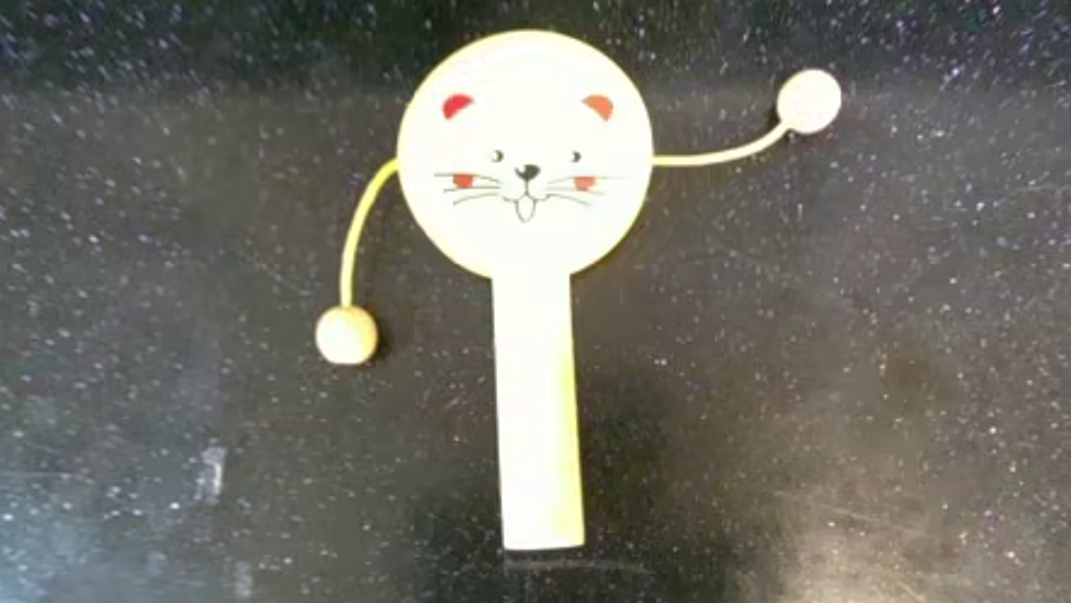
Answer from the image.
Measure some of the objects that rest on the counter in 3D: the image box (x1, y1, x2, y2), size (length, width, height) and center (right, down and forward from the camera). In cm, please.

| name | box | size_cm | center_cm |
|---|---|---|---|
| white rattle drum toy | [315, 31, 841, 550] | [10.5, 7.1, 1.5] | [0.3, -1.2, 15.9] |

